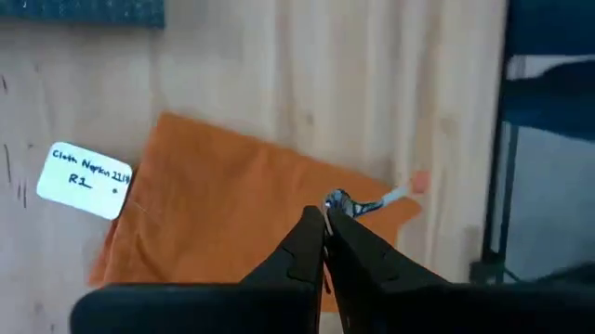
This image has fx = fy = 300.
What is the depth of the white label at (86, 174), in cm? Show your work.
True size: about 3.7 cm
Edges: (75, 208), (94, 151)
Apparent size = sqrt((94 - 75)^2 + (208 - 151)^2) = 60 px
Depth = focal length * true size / apparent size = 300 * 3.7 / 60 = 18.5 cm
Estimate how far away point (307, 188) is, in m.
0.243
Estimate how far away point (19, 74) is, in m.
0.171
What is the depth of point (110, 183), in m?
0.191
